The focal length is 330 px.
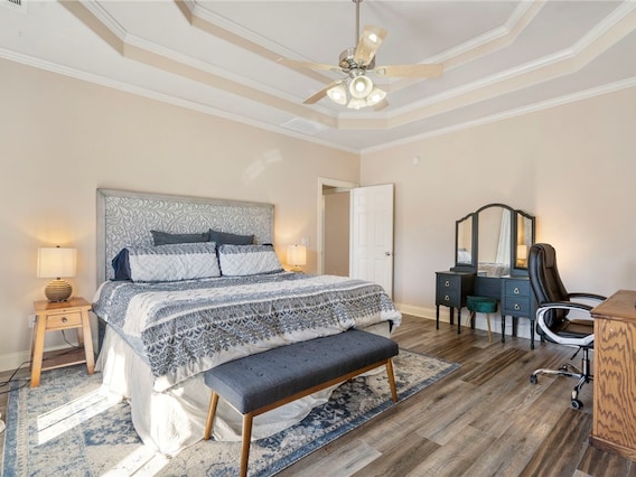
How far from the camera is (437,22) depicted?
9.23 feet

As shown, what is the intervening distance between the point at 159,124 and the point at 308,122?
1.82 meters

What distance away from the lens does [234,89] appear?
3722 mm

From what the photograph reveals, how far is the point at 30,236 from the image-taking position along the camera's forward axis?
3051 mm

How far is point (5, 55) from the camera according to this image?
2.92 metres

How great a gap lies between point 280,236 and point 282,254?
258mm

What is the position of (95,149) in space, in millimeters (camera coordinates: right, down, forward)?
(-2194, -880, 3375)

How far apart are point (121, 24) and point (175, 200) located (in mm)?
1677

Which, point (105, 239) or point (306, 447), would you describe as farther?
point (105, 239)

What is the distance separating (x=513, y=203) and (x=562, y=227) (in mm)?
604

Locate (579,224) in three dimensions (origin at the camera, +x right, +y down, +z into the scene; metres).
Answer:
(2.84, -0.15, 3.52)

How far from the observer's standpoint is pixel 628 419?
1.72 metres

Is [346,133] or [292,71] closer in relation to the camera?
[292,71]

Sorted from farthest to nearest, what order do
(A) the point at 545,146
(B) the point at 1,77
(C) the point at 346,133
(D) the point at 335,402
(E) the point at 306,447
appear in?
1. (C) the point at 346,133
2. (A) the point at 545,146
3. (B) the point at 1,77
4. (D) the point at 335,402
5. (E) the point at 306,447

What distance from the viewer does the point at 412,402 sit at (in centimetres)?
235

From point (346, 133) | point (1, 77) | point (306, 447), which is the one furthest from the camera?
point (346, 133)

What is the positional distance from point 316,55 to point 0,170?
9.82ft

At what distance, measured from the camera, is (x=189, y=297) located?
2291 mm

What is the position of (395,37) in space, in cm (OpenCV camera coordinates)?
(72, -184, 303)

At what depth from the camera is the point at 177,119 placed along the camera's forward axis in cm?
389

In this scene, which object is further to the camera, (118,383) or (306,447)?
(118,383)

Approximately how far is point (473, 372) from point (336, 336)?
138 centimetres

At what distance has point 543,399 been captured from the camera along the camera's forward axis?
2.38m
